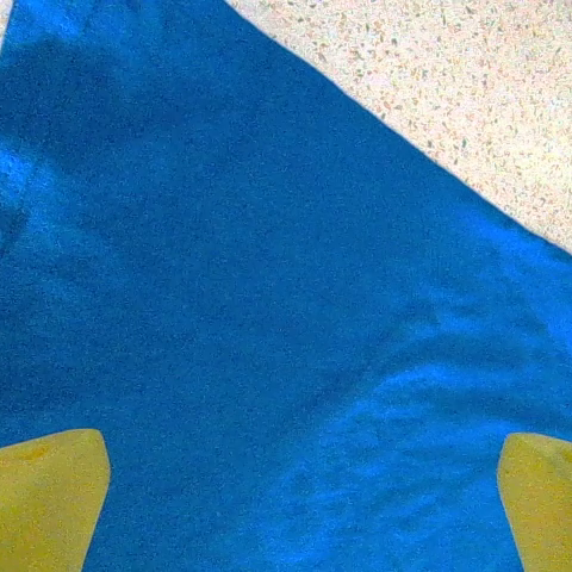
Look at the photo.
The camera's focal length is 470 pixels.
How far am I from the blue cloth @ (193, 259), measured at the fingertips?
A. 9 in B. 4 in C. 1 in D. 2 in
B. 4 in
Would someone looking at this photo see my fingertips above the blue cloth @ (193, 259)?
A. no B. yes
A. no
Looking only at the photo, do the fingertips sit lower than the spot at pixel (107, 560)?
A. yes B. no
B. no
